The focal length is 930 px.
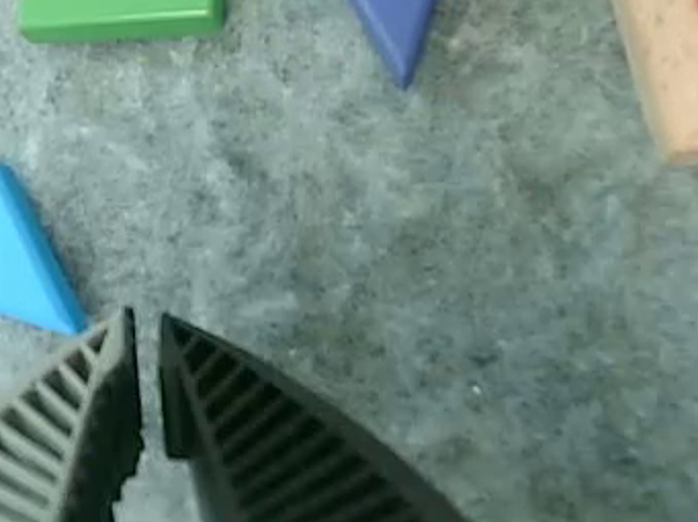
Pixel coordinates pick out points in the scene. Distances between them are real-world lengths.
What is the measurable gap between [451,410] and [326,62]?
0.062 m

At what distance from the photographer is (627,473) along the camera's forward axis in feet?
0.513

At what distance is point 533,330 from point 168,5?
82mm

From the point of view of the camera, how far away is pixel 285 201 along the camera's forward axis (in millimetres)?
160

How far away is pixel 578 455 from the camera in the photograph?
157mm

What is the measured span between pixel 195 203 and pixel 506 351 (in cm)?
5.7

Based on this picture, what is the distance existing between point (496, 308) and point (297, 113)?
4.6 cm

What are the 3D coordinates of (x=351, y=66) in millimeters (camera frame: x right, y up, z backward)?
(1, 34, -162)

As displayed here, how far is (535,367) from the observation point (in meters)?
0.158

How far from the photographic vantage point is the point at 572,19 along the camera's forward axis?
16.1cm

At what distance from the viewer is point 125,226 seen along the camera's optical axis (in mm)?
162

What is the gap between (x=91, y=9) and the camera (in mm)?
159

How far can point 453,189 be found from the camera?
0.524ft

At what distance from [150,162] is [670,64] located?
86 mm

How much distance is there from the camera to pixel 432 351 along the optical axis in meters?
0.159

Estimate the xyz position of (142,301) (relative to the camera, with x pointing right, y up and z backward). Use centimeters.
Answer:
(-3.6, -0.7, -16.1)

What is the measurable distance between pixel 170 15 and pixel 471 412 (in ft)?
0.276

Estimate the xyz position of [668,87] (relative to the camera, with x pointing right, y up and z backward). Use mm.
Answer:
(49, 27, -151)
